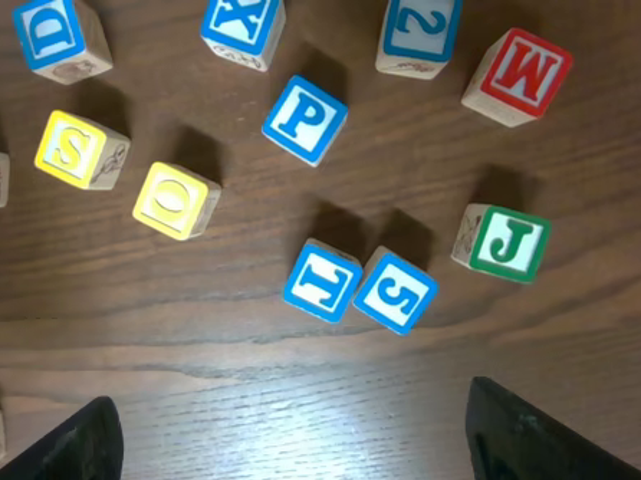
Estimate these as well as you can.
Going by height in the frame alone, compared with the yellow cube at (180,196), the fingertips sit lower.
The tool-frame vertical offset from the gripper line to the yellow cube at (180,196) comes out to 5 mm up.
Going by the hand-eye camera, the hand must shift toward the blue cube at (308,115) up.
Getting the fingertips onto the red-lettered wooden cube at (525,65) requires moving 104 mm to the right, 63 mm up and 144 mm forward.
